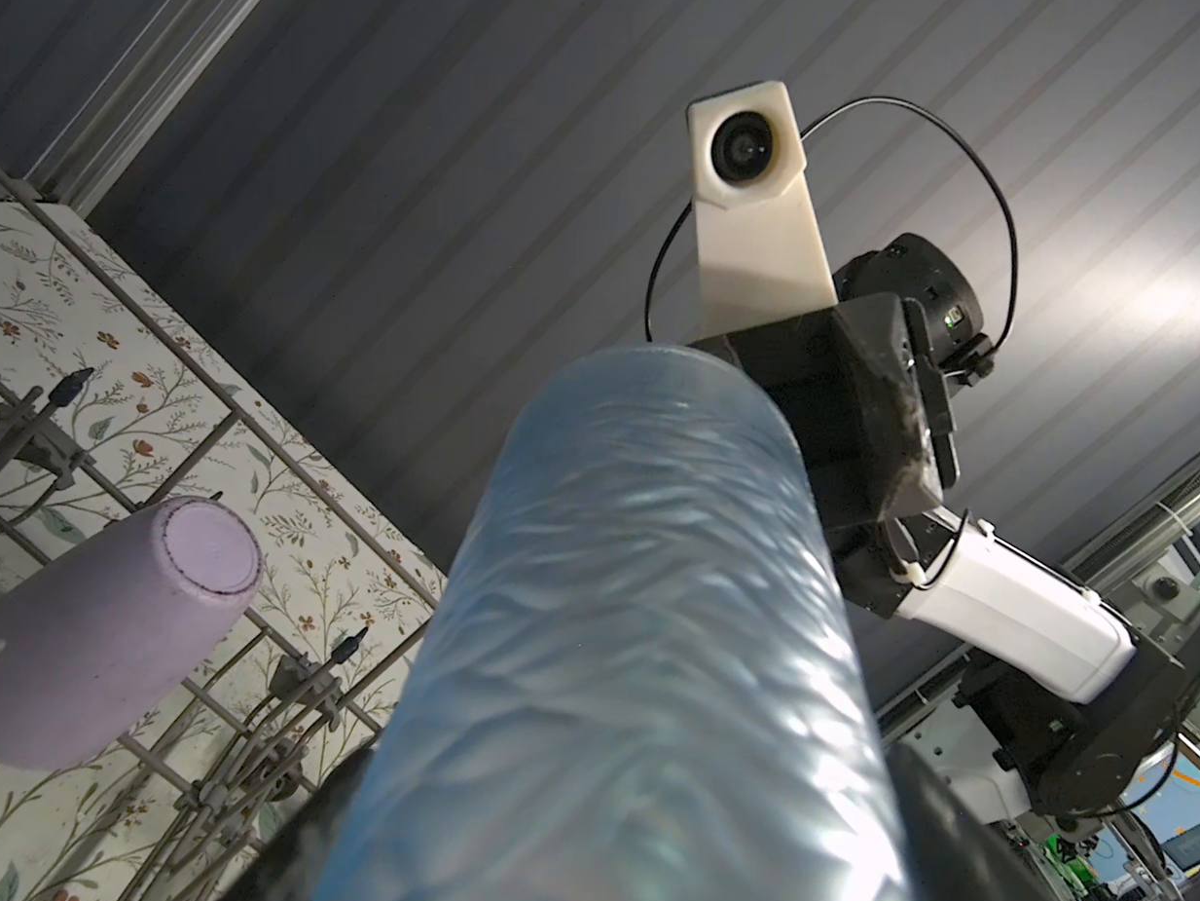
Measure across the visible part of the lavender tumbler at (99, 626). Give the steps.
Real size ≈ 6.9 cm
Edge pixels: (52, 563), (157, 703)
Size in pixels = √((157 − 52)² + (703 − 563)²) = 175 px
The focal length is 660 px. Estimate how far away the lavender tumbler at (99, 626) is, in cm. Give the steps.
Distance from the camera = focal length × real size / size in pixels = 660 × 6.9 / 175 = 26.0 cm
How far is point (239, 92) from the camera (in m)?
0.623
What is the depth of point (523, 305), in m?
0.677
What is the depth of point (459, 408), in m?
0.704
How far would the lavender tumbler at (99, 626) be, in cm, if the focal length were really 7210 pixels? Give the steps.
Distance from the camera = focal length × real size / size in pixels = 7210 × 6.9 / 175 = 284.3 cm
